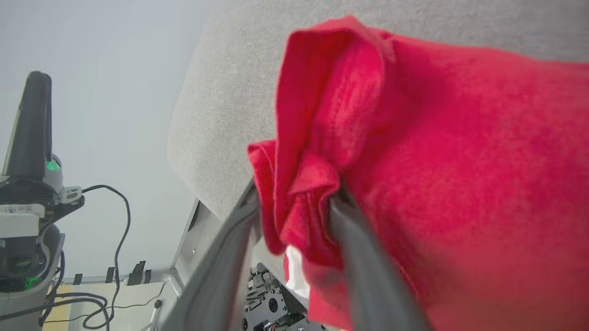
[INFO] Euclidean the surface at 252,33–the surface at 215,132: 138 mm
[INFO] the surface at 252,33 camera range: 292 mm
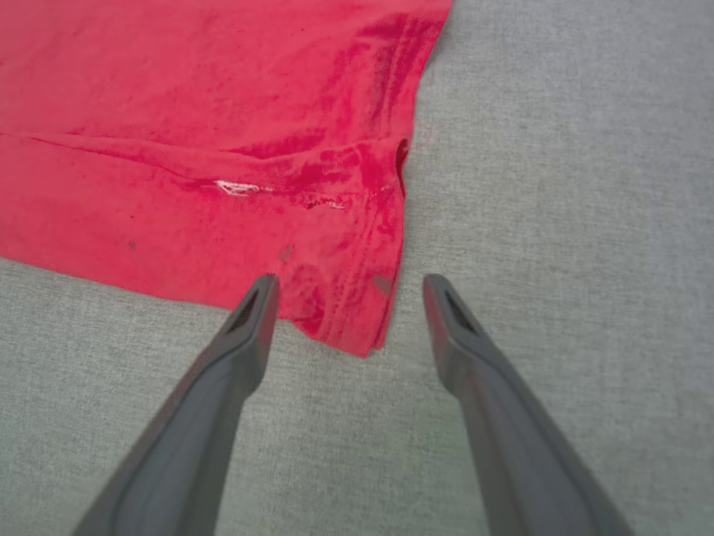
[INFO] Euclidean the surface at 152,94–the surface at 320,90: 93 mm
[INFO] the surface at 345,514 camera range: 142 mm
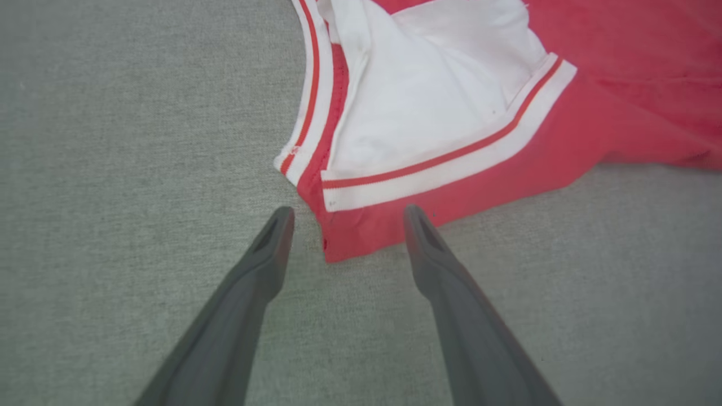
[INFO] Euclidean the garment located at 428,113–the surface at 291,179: 76 mm
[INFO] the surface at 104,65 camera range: 158 mm
